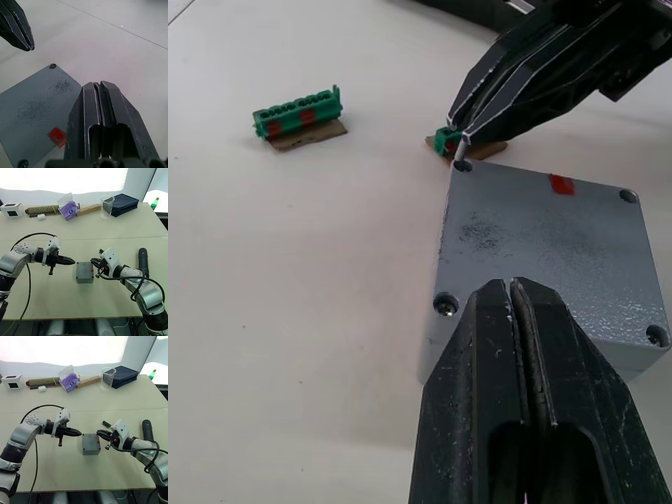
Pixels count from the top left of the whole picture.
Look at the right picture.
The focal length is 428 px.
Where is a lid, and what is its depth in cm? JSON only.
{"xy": [549, 260], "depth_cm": 14.0}
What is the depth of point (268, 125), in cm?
20.6
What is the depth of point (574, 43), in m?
0.140
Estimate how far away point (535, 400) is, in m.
0.061
